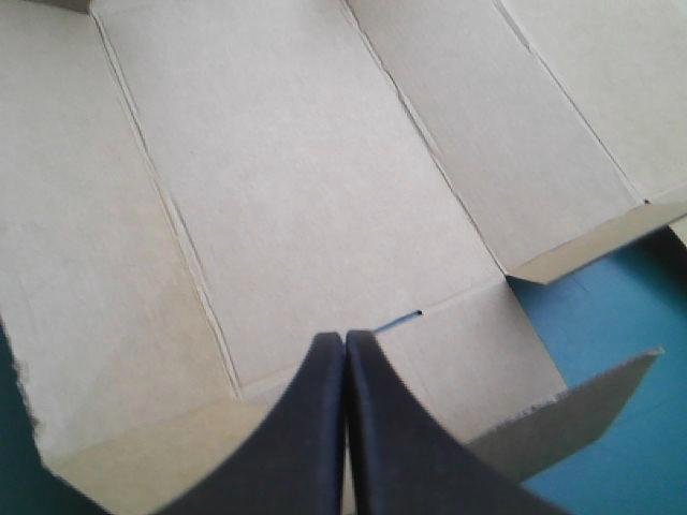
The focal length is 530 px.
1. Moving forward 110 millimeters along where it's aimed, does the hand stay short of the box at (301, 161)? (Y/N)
Y
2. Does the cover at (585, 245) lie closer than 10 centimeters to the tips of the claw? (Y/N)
N
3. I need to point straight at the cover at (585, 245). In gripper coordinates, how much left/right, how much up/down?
148 millimeters right and 50 millimeters down
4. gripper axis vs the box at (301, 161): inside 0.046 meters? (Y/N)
Y
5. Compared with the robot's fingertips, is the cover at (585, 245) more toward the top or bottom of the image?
top
